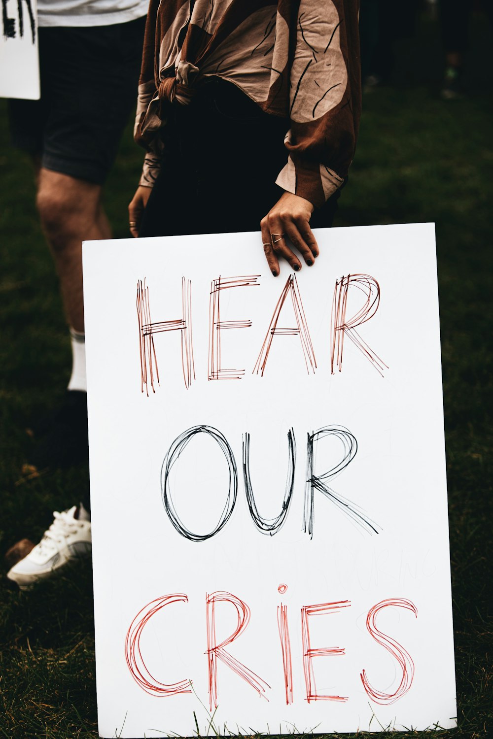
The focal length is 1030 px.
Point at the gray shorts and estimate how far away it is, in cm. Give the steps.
Location: (81, 98)
Opposite edges: (52, 169), (111, 26)
Span in the image = √((111 − 52)² + (169 − 26)²) = 155 px
Real span ≈ 33.4 cm
Distance = focal length × real span ÷ span in the image = 1030 × 33.4 ÷ 155 = 221.9 cm
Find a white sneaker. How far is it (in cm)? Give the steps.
Location: (55, 547)
Opposite edges: (17, 583), (88, 515)
Span in the image = √((88 − 17)² + (583 − 515)²) = 98 px
Real span ≈ 19.9 cm
Distance = focal length × real span ÷ span in the image = 1030 × 19.9 ÷ 98 = 209.2 cm
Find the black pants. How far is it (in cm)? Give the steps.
Location: (220, 167)
Opposite edges: (168, 235), (262, 111)
Span in the image = √((262 − 168)² + (235 − 111)²) = 156 px
Real span ≈ 26.2 cm
Distance = focal length × real span ÷ span in the image = 1030 × 26.2 ÷ 156 = 173.0 cm
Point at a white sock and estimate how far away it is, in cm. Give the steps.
Location: (78, 361)
Opposite edges: (78, 331), (78, 389)
Span in the image = 389 − 331 = 58 px
Real span ≈ 13.8 cm
Distance = focal length × real span ÷ span in the image = 1030 × 13.8 ÷ 58 = 245.1 cm
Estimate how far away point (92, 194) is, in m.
2.272
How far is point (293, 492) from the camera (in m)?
1.681
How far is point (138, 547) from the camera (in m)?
1.689
